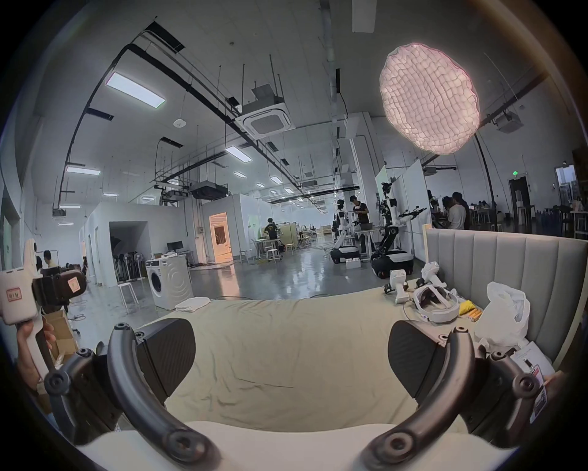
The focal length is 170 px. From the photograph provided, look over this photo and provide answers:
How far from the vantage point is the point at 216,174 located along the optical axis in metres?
7.118

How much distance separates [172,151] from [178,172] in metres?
1.691

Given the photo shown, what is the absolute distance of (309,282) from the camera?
3166mm

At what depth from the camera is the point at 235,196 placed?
7.214 m

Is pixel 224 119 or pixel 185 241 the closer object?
pixel 224 119

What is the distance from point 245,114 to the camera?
2711 mm

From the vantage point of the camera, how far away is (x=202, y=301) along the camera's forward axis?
1.300 meters

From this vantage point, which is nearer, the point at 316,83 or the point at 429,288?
the point at 429,288

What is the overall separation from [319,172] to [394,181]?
4.647 metres

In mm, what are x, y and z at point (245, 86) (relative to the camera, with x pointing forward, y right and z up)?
(3599, -1373, 4236)

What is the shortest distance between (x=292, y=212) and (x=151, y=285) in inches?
242.84

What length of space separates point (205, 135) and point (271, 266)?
5.404 meters

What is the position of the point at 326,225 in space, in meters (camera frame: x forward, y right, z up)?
(7.207, 1.343, 0.434)

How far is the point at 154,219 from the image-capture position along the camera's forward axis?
18.963 feet

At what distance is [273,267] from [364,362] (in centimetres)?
481.1

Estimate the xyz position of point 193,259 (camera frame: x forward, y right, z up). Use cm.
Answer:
(698.7, -457.9, -107.0)

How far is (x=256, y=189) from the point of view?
7.960 metres

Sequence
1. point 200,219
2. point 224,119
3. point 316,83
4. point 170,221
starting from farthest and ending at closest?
point 200,219, point 170,221, point 316,83, point 224,119

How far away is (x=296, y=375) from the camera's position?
471 millimetres

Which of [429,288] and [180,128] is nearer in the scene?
[429,288]

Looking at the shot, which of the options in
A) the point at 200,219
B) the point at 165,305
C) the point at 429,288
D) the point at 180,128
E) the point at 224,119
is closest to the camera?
the point at 429,288

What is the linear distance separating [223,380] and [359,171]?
6.608 m

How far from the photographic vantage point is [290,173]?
8.097m
